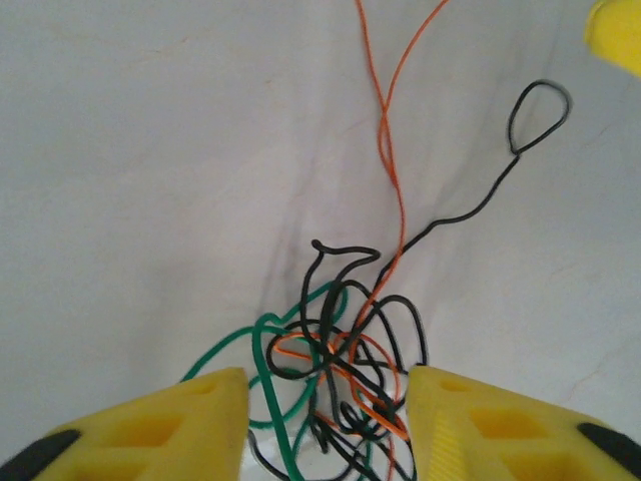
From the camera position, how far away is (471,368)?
0.212 m

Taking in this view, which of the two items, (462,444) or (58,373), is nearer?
(462,444)

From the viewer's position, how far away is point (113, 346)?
161 mm

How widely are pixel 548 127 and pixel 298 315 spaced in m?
0.198

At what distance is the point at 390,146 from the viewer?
210mm

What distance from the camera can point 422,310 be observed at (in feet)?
0.678

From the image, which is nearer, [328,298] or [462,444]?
[462,444]

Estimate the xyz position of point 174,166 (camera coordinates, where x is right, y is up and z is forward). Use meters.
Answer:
(-0.065, 0.033, 0.175)

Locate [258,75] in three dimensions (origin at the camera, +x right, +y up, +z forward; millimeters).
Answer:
(-30, 80, 192)

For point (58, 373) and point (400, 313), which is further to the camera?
point (400, 313)

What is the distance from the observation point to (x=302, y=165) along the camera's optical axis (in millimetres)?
194

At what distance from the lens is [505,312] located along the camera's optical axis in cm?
22.3

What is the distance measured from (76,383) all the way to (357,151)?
6.40 inches

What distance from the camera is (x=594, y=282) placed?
0.247m

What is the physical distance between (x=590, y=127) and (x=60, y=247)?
312 millimetres

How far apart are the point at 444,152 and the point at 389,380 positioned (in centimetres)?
12.7

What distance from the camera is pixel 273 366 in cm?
17.6
